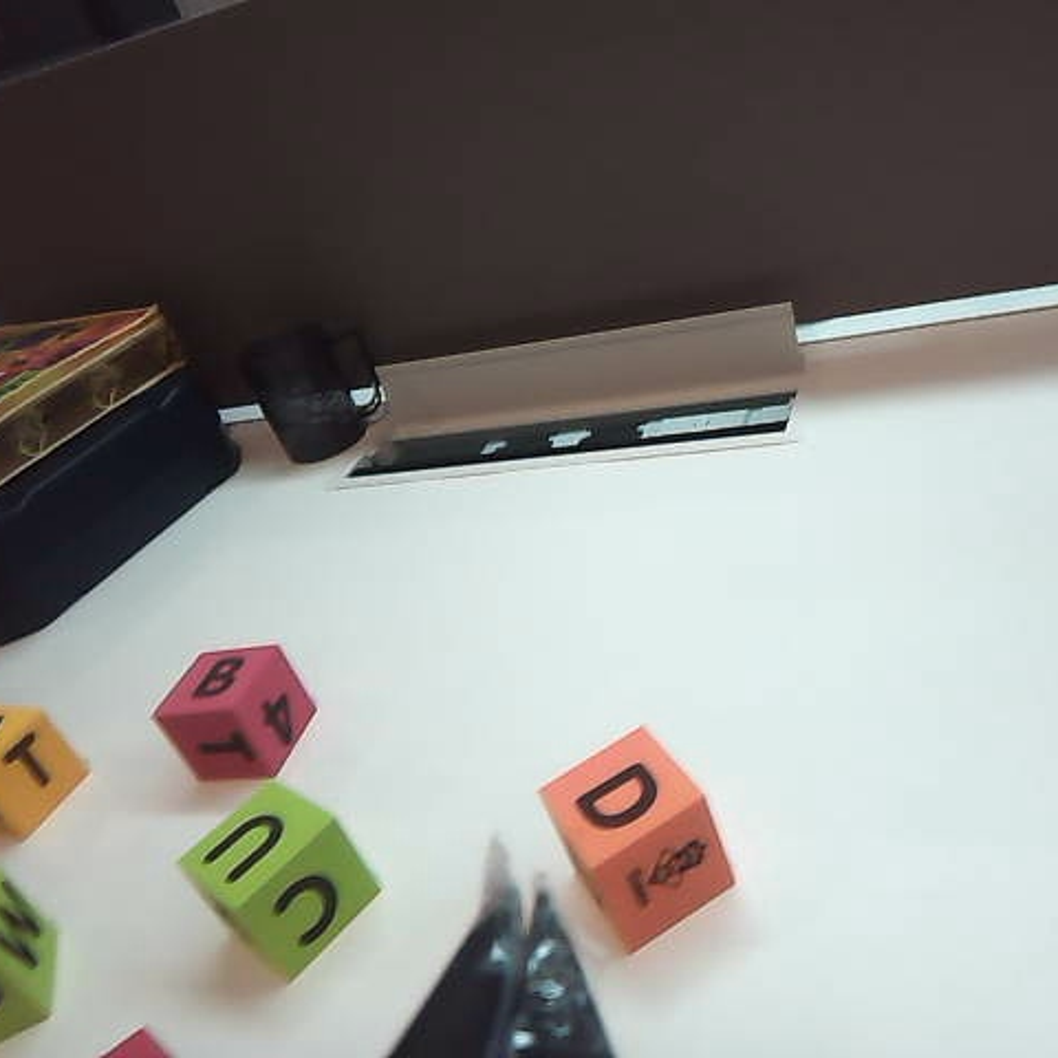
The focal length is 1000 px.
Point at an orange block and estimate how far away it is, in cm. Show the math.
Location: (638, 836)
Edges: (593, 757), (690, 914)
Apparent span = √((690 - 593)² + (914 - 757)²) = 185 px
Actual span ≈ 7.0 cm
Depth = focal length × actual span / apparent span = 1000 × 7.0 / 185 = 37.8 cm
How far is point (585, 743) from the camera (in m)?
0.49
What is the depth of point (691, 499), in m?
0.65
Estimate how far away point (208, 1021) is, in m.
0.41
